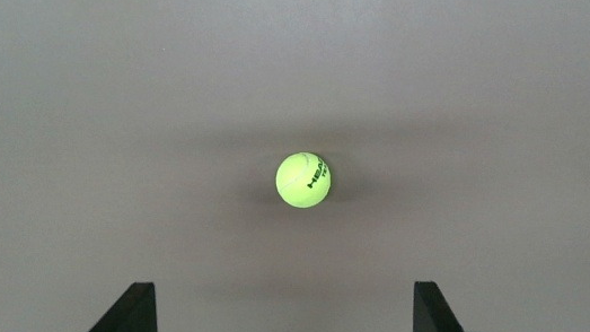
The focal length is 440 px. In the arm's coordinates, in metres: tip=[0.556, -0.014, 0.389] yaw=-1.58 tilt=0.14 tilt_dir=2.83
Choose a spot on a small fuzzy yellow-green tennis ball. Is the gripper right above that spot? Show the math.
Small fuzzy yellow-green tennis ball: at (304, 174)
Spot straight below the gripper: (318, 106)
Error right in the picture ≈ -0.013 m
Error up in the picture ≈ -0.061 m
Picture right, in the arm's axes = (cos(yaw), sin(yaw)) = (cos(-1.58), sin(-1.58)) = (-0.009, -1.000)
Picture up, in the arm's axes = (-sin(yaw), cos(yaw)) = (1.000, -0.009)
Move = error right * picture right + error up * picture up = -0.013 * (-0.009, -1.000) + (-0.061) * (1.000, -0.009) = (-0.061, 0.014) m
Target = tip + move = (0.556, -0.014) + (-0.061, 0.014) = (0.495, 0.000) m
Length of the move = sqrt((-0.061)^2 + 0.014^2) = 0.063 m
Lined up (within 0.02 m)? 0.063 >= 0.02, so no
